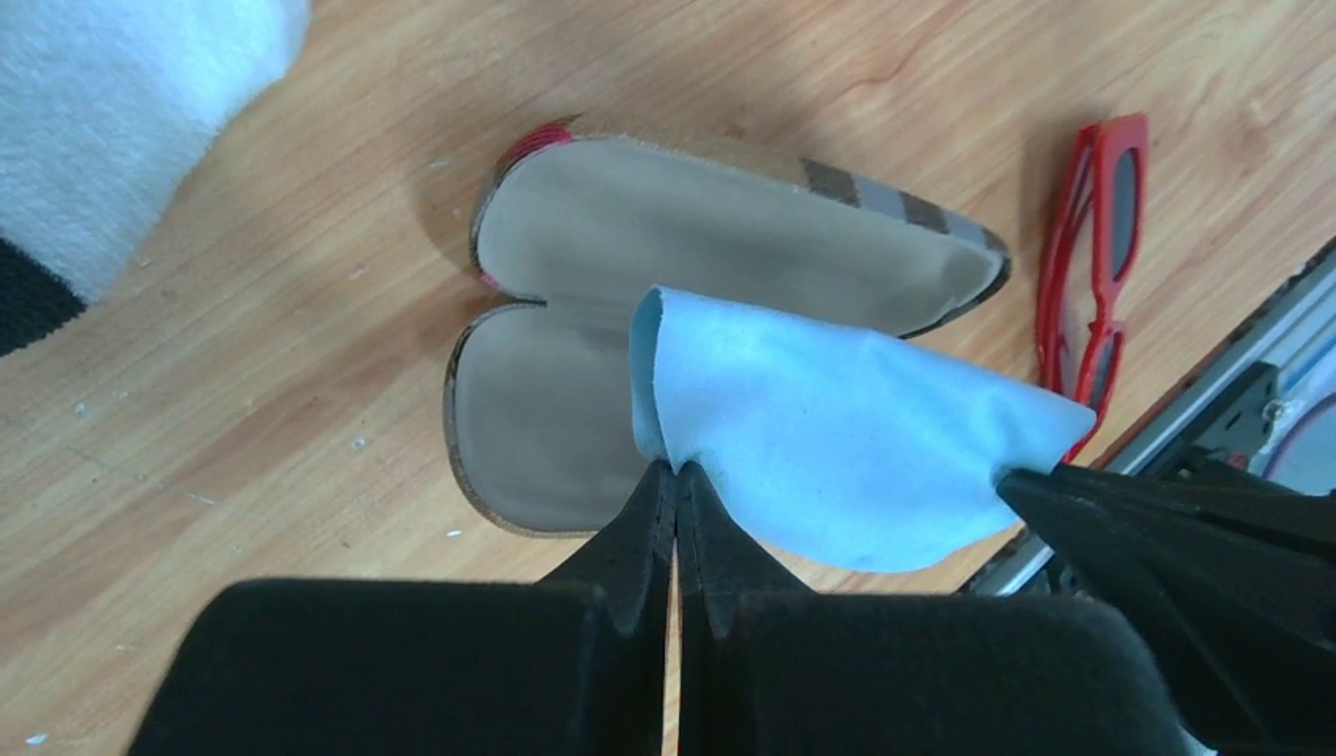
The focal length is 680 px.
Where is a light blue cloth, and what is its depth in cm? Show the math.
Location: (851, 433)
Edge pixels: (800, 553), (876, 332)
Size in pixels = sqrt((876 - 800)^2 + (553 - 332)^2) = 234 px
Real size ≈ 6.1 cm
Depth = focal length * real size / size in pixels = 680 * 6.1 / 234 = 17.7 cm
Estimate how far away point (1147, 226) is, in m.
0.308
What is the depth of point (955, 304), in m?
0.220
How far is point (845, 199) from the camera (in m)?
0.187
